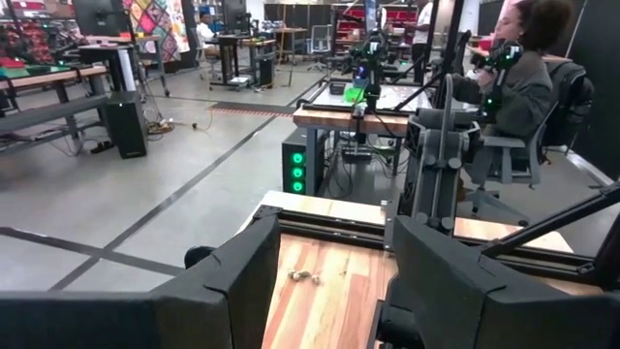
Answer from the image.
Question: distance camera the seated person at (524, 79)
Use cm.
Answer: The seated person at (524, 79) sits about 162.1 centimeters away.

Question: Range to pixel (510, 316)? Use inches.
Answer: Around 2.1 inches.

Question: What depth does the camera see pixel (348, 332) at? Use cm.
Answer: Approximately 52.2 centimeters.

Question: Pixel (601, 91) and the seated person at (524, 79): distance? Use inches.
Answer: ~78.5 inches

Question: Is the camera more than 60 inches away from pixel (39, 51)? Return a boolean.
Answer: true

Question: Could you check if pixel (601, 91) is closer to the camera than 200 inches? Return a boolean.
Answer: true

